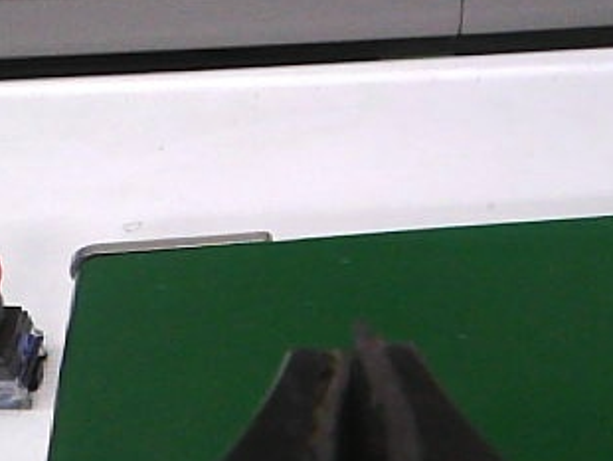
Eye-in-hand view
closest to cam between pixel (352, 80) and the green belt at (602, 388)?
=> the green belt at (602, 388)
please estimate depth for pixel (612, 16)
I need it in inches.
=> approx. 21.7 in
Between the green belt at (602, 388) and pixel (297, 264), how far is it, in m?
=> approx. 0.122 m
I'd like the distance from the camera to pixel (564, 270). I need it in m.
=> approx. 0.371 m
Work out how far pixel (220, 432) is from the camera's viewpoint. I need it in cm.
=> approx. 33.8 cm
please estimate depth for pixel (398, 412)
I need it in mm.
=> approx. 90 mm
